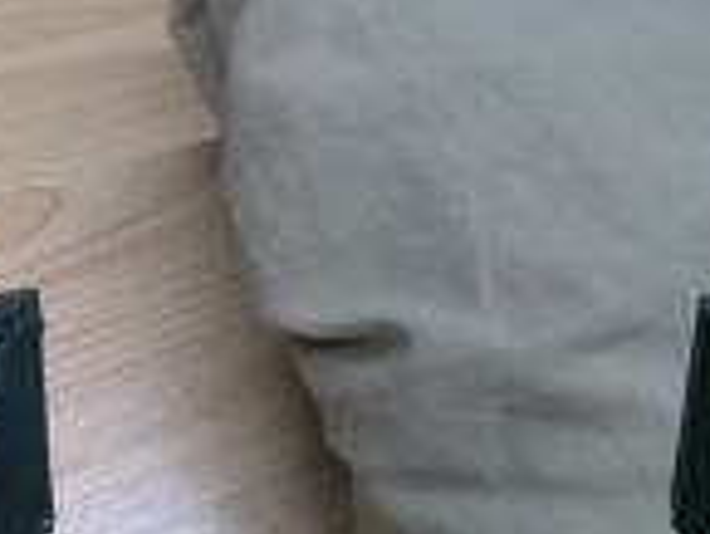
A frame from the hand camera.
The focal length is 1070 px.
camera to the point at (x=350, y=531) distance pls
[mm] 186 mm.
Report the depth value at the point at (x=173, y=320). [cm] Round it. 21 cm.
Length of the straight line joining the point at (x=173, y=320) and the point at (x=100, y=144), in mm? 54 mm.
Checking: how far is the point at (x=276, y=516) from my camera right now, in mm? 185 mm.
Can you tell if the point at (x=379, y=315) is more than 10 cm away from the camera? Yes.
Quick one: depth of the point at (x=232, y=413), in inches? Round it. 8 in.
